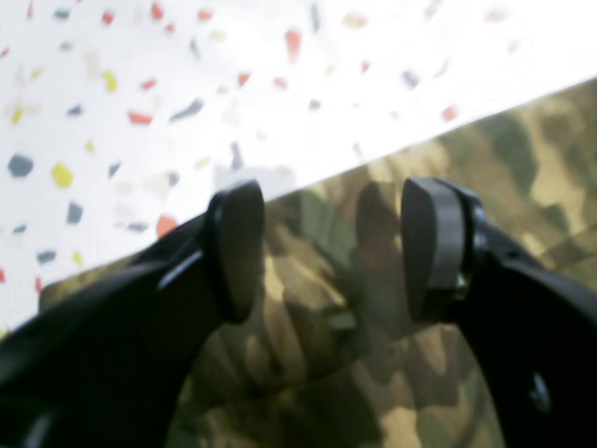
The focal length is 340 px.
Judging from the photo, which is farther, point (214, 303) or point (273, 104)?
point (273, 104)

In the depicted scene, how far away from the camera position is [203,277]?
0.287 ft

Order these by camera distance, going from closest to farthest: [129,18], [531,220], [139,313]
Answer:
1. [139,313]
2. [531,220]
3. [129,18]

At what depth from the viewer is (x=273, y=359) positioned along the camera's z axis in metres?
0.153

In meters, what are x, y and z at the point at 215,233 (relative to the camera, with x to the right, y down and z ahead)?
(-0.020, 0.002, 0.086)

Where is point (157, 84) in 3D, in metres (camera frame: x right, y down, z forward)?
(-0.070, -0.070, 0.180)

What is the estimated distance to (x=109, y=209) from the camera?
178mm

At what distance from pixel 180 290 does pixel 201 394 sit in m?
0.103

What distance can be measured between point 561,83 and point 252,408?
0.207 m

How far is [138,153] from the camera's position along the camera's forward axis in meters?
0.178

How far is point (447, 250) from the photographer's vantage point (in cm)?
7.7

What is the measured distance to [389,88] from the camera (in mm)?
158

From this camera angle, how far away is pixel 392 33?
0.160 m

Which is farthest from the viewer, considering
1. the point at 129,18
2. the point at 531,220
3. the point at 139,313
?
the point at 129,18

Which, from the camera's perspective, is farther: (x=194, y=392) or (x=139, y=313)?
(x=194, y=392)

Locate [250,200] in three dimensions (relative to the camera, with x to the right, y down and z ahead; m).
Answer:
(-0.014, -0.007, 0.107)

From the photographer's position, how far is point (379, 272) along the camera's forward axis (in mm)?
147

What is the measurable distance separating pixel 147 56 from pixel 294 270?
133 millimetres

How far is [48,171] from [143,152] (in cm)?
5.1

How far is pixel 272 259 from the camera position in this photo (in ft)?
0.520

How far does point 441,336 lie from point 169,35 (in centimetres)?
19.7

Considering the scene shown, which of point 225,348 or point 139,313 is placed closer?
point 139,313

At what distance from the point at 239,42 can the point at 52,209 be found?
0.125 metres
